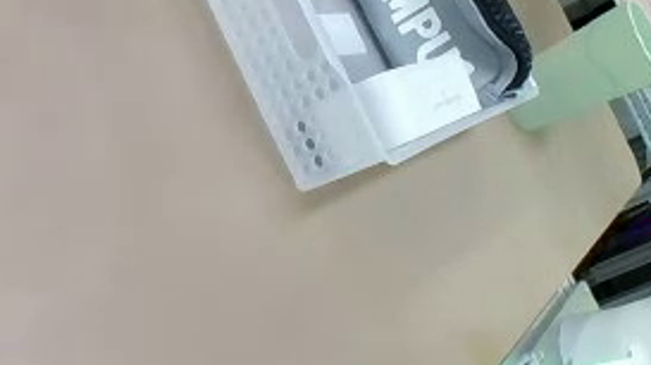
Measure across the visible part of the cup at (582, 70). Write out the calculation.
Real span ≈ 7.2 cm
Endpoints: (569, 37), (597, 105)
Apparent span = √((597 − 569)² + (105 − 37)²) = 74 px
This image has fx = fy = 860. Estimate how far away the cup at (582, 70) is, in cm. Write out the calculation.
Depth = focal length × real span / apparent span = 860 × 7.2 / 74 = 83.7 cm
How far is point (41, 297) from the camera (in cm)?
36.0
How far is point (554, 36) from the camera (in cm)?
108.1
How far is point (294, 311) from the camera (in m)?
0.498
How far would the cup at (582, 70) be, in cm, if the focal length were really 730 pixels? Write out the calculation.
Depth = focal length × real span / apparent span = 730 × 7.2 / 74 = 71.0 cm
